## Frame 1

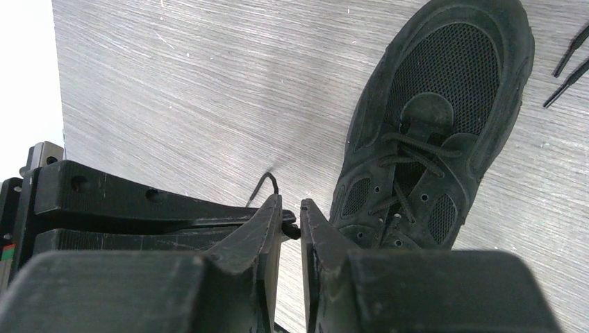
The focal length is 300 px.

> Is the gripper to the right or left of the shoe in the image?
left
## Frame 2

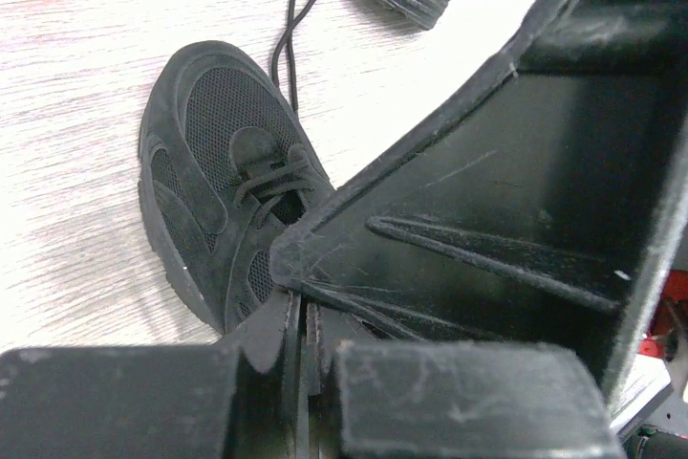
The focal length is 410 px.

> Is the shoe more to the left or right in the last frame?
left
